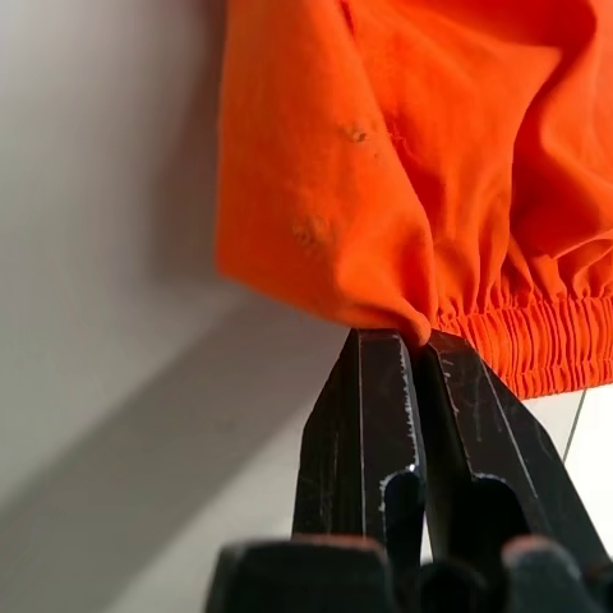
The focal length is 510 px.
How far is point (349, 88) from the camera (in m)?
0.073
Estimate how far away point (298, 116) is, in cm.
7.3
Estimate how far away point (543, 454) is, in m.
0.064
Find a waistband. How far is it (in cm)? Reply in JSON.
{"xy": [574, 344], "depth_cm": 12.0}
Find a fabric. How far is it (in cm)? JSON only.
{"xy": [466, 169], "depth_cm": 9.7}
